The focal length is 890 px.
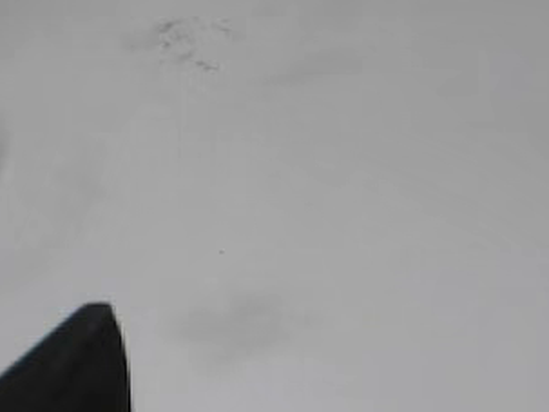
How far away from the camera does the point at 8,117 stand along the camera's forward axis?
18.87 inches

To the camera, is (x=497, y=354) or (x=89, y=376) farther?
(x=497, y=354)

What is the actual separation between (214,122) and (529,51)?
0.543ft

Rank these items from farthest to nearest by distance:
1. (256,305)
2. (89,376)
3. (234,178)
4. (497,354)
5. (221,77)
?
(221,77) → (234,178) → (256,305) → (497,354) → (89,376)

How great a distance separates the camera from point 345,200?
0.409m

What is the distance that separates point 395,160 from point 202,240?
0.098 metres

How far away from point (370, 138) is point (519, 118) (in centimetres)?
7.3

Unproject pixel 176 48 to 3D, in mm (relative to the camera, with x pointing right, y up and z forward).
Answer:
(-53, 86, 490)

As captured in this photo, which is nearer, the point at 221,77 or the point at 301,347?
the point at 301,347

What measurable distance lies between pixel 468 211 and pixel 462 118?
0.056 meters

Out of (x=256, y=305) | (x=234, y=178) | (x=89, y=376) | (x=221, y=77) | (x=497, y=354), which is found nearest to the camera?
(x=89, y=376)

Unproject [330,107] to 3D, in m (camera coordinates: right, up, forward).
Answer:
(0.028, 0.049, 0.446)

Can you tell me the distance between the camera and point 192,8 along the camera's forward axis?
50.9 cm

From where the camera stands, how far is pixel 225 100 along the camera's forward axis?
46.0 cm

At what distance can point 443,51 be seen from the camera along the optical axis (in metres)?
0.456

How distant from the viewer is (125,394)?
122 mm

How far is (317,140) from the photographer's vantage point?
434 millimetres

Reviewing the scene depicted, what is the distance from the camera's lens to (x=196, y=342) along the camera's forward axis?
14.90 inches

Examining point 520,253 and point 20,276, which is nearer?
point 520,253

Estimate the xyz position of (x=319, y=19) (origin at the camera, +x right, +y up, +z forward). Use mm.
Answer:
(25, 103, 487)

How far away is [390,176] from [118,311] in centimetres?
13.6

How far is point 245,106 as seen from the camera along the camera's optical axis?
455 mm

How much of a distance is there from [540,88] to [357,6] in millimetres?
116
